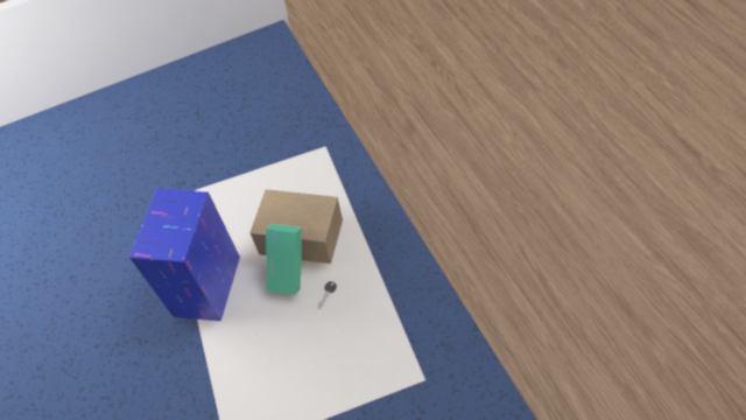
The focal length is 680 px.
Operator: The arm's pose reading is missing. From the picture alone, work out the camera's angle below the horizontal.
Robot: 54 degrees
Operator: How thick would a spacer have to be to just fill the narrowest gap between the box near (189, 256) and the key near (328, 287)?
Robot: 14 cm
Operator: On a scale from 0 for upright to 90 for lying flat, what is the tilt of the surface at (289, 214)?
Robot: 90 degrees
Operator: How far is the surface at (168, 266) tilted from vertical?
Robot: 1 degree
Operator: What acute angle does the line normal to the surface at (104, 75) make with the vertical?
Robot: 90 degrees
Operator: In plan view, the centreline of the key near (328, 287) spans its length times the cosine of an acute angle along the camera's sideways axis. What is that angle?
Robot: 63 degrees
